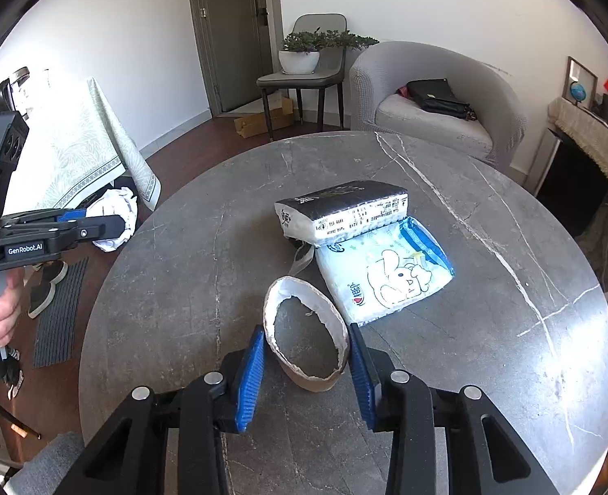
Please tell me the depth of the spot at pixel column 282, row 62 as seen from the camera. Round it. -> It's 109 centimetres away.
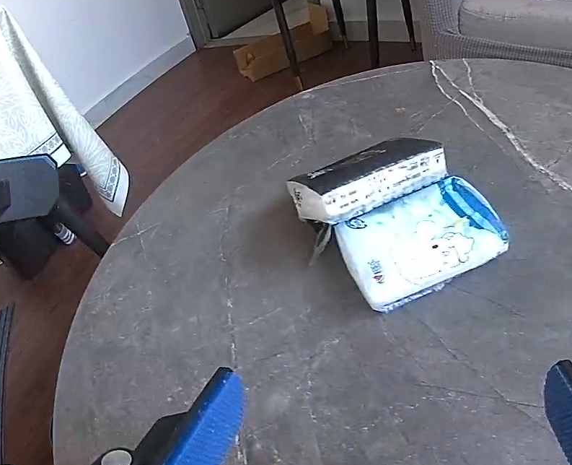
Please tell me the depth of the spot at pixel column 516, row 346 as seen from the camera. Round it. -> It's 16 centimetres away.
